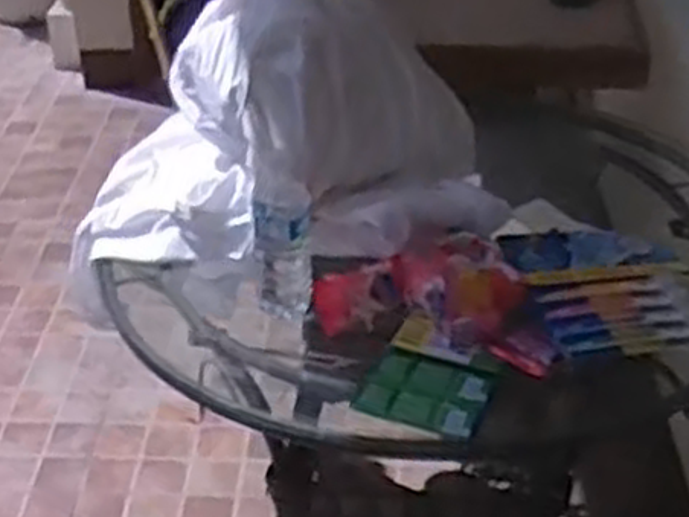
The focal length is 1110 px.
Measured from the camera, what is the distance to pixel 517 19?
1921mm

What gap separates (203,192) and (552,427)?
55.6cm

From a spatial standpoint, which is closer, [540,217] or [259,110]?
[259,110]

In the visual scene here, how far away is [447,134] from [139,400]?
111.6 cm

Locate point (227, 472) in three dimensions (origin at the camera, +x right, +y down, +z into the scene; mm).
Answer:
(-228, 418, 2141)

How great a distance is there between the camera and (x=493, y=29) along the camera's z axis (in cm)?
183.8

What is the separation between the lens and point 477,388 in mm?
1219

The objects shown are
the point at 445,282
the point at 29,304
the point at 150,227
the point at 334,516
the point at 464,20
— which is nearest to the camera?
the point at 445,282

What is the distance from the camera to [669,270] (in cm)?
139.9

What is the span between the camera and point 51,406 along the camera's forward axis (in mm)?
2319

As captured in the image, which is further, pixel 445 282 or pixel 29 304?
pixel 29 304

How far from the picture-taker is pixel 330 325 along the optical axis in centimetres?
130.0

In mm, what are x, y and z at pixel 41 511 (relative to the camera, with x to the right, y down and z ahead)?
(-573, 479, 2053)

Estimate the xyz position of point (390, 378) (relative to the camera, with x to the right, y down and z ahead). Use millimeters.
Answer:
(52, 136, 1242)

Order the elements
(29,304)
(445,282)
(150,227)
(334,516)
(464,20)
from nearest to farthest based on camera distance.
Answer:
(445,282) → (150,227) → (334,516) → (464,20) → (29,304)

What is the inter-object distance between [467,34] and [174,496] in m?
1.003

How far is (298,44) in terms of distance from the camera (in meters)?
1.350

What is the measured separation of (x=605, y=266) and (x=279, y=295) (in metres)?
0.417

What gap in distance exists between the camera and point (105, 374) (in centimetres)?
241.8

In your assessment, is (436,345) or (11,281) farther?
(11,281)

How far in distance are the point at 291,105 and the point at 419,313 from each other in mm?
295

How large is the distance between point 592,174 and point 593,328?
1.447 meters

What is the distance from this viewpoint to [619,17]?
2.017m
